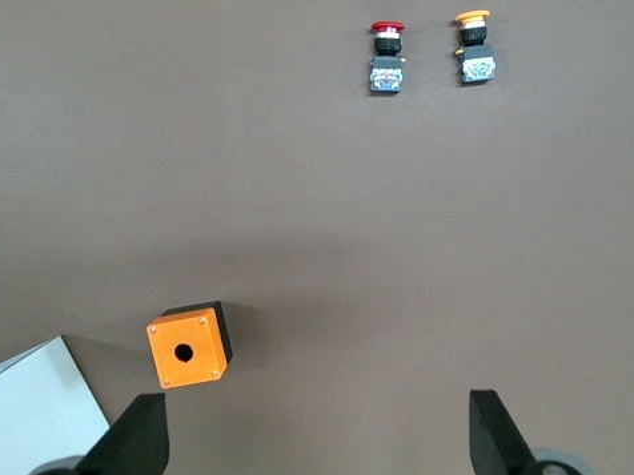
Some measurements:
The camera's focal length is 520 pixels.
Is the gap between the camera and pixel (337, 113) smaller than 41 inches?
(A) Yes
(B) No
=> A
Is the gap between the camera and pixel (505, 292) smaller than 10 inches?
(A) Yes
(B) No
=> B
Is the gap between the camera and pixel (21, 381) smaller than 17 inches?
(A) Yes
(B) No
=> B
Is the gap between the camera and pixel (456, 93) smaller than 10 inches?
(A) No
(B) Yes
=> A
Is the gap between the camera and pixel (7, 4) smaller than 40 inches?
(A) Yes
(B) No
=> A
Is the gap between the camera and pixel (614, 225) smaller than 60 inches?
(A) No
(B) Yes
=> B
